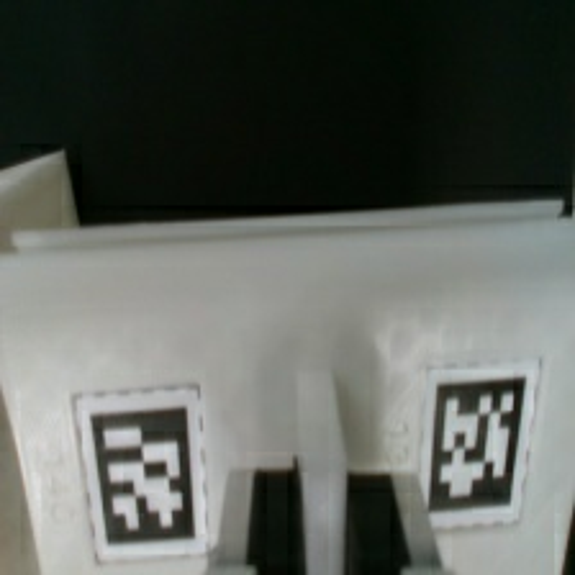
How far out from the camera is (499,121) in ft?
0.50

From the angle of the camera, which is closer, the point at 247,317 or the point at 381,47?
the point at 247,317

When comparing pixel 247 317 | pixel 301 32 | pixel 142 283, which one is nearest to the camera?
pixel 142 283

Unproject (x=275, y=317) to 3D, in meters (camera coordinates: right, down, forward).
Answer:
(-0.004, 0.005, 0.100)

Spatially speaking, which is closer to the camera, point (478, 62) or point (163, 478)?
point (163, 478)

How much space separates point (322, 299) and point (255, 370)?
0.074 ft

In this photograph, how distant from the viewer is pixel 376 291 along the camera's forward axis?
0.332 ft

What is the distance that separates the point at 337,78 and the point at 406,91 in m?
0.03

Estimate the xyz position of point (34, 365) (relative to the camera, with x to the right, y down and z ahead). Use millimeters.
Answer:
(-53, 10, 84)

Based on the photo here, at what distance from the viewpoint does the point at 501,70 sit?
150 millimetres

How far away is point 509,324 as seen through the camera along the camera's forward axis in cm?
10.0

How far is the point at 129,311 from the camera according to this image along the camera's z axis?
83mm

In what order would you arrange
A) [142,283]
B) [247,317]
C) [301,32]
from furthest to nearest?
1. [301,32]
2. [247,317]
3. [142,283]

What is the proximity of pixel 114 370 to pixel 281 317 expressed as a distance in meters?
0.04

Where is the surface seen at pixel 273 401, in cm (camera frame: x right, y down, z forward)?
(-0.5, 1.7, 10.0)

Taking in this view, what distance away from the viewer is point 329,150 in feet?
0.50

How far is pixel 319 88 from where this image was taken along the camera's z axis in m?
0.15

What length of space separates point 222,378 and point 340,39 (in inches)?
3.15

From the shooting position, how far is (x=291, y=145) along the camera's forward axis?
0.493 feet

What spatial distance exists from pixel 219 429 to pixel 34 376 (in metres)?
0.05

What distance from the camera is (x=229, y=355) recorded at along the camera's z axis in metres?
0.11

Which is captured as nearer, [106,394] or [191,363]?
[106,394]

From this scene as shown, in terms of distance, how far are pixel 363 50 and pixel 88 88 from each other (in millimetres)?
97
